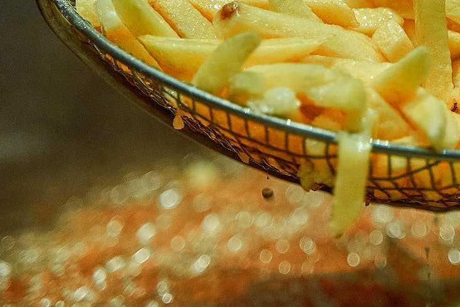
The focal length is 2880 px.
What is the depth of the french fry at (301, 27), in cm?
90.0
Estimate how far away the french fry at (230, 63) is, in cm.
86.6
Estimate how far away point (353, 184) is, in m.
0.851
